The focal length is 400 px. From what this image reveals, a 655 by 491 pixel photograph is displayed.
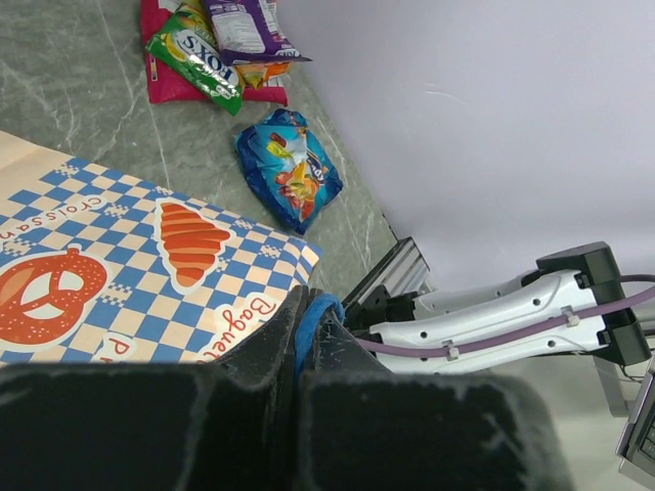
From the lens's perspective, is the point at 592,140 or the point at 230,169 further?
the point at 592,140

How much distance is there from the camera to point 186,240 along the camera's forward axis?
0.22 m

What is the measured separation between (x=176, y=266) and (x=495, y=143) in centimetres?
68.3

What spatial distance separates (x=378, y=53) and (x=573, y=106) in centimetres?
36.0

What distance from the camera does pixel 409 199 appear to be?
873 mm

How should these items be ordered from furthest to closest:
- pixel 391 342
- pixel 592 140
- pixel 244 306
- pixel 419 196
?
pixel 419 196
pixel 592 140
pixel 391 342
pixel 244 306

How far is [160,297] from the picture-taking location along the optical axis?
0.648 feet

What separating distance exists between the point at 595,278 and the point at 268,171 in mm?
435

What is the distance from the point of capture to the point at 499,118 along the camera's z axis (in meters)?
0.71

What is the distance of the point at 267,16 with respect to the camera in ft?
1.85

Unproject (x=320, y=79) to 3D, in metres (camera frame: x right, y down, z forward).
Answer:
(-0.012, -0.364, 0.858)

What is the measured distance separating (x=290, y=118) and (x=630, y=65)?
521 millimetres

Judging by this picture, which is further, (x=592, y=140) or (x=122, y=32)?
(x=592, y=140)

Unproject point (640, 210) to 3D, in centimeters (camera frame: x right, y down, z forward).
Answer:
(52.3, -6.4, 66.0)

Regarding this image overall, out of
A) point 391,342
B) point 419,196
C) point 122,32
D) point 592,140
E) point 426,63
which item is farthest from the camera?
point 419,196

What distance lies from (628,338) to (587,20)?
1.729 ft

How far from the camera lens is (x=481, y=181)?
77.6 cm

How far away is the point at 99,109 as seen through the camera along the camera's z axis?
0.47 meters

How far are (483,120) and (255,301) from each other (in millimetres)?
674

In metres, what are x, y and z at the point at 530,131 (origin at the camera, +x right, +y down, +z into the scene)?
(0.357, -0.204, 0.694)

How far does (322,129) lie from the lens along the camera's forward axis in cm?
79.9

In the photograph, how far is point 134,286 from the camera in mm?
202
